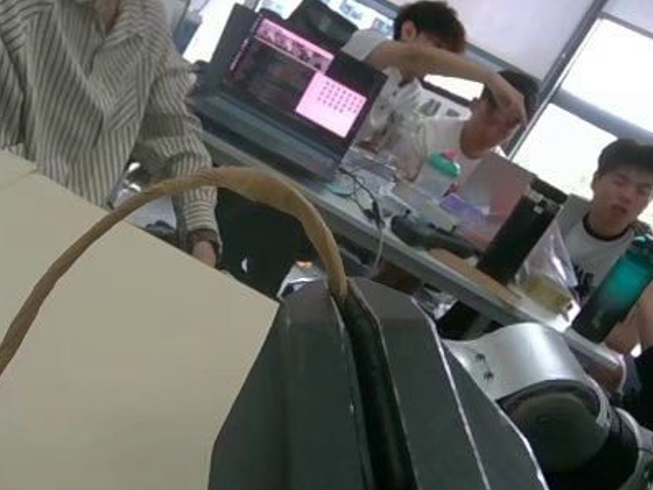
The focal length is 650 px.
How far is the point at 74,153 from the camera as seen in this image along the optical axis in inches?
37.24

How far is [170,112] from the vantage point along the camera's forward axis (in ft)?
3.541

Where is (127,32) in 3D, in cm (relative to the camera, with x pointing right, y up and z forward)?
(-29.8, 32.0, 94.9)

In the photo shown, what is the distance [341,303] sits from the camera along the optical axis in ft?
0.290

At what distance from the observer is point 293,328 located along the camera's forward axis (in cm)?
7.6

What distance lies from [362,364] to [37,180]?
0.665 metres

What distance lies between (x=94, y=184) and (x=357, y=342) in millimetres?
983

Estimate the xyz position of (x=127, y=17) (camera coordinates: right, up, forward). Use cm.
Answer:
(-29.5, 33.9, 93.8)

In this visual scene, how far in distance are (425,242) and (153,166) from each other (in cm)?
55.3

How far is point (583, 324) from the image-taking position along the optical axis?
138.4cm

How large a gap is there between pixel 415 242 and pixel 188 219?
479 millimetres

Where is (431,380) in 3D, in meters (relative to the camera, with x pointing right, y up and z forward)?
(0.011, -0.014, 0.070)

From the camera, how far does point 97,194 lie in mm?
988

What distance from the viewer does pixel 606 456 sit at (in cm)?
35.2

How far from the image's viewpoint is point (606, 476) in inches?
14.02

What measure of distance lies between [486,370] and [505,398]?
0.025 meters

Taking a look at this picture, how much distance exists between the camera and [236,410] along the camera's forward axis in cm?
7.8
